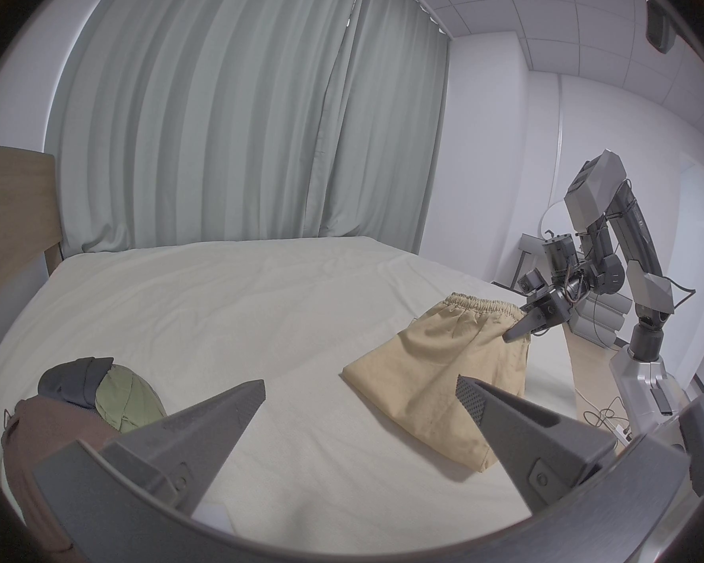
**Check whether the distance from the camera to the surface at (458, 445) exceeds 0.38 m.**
no

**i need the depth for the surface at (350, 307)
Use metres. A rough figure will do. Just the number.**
0.55

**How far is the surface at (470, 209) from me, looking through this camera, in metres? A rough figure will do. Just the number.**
1.85

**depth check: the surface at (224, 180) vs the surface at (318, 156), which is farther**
surface at (318, 156)

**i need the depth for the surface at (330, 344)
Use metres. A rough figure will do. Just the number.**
0.40

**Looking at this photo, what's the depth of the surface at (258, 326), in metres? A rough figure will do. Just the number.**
0.41

